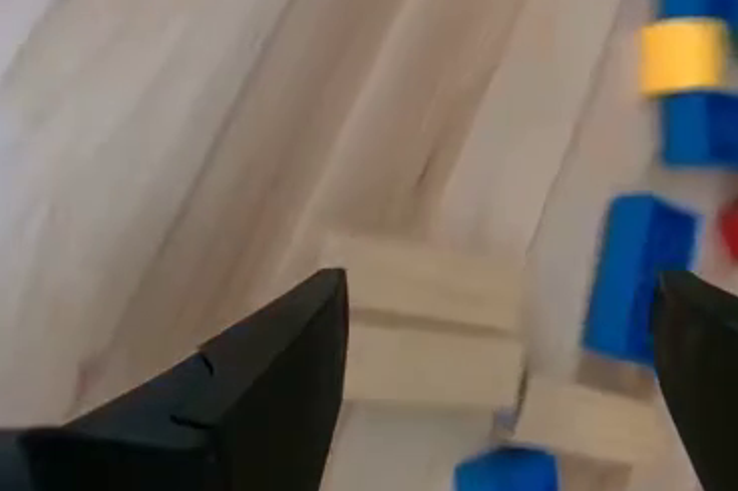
Question: would moving the gripper left put more distance between it and the yellow brick at (680, 43)?
Answer: yes

Question: Which object is more distant from the gripper's fingertips, the long blue block at (724, 131) or the small blue block at (650, 229)?
Answer: long blue block

Question: Which vertical direction in the image is the yellow brick at (680, 43) from the small blue block at (650, 229)? Answer up or down.
Answer: up

